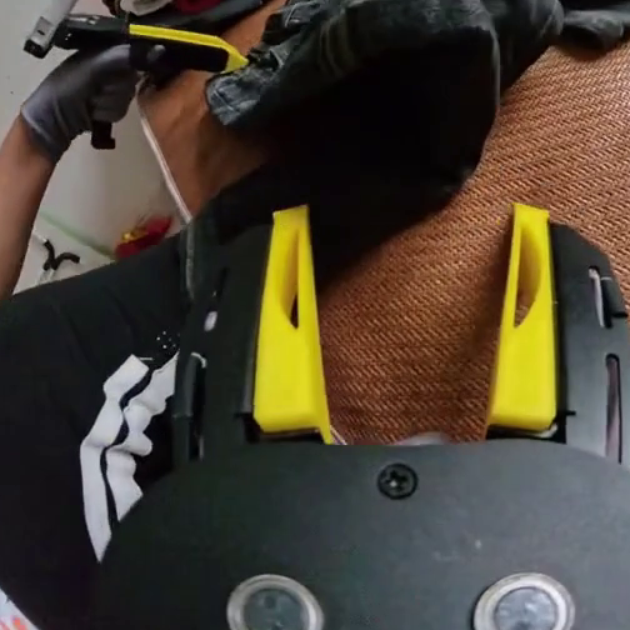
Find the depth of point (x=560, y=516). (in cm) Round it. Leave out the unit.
4
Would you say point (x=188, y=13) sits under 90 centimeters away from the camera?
Yes.
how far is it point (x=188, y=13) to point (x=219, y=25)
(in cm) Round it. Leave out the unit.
6
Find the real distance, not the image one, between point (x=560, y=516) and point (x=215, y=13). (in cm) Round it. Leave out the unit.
69
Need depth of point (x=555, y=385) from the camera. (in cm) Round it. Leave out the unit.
6
